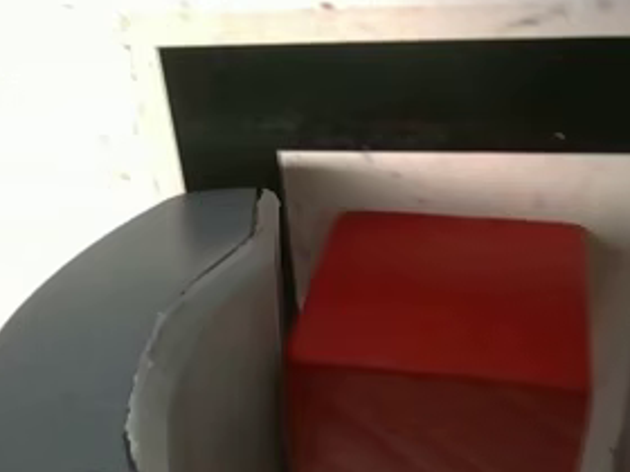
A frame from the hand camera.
distance from the point at (493, 259) to the red cube located at (439, 367), in meters? Format: JSON Answer: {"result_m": 0.025}
Do you think the point at (493, 259) or the point at (174, 180) is closer to the camera? Format: JSON Answer: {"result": "point at (493, 259)"}
Kindly provide the distance between the point at (534, 43) and the point at (626, 365). In meters, please. Format: JSON Answer: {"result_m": 0.060}
is the point at (626, 365) nearer to camera compared to the red cube located at (439, 367)
Format: JSON Answer: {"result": false}
Could you tell me how far apart the point at (174, 180) and the point at (192, 86) really are, in meters? Format: JSON Answer: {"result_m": 0.019}
Judging from the image, how far is the point at (412, 52) from the point at (523, 398), in meters? Format: JSON Answer: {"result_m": 0.054}
Give me the range from the camera to the point at (412, 52). In meters, please. Format: JSON Answer: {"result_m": 0.133}
Find the distance between the point at (523, 398) and the camera. In meters, please. Format: JSON Answer: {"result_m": 0.113}
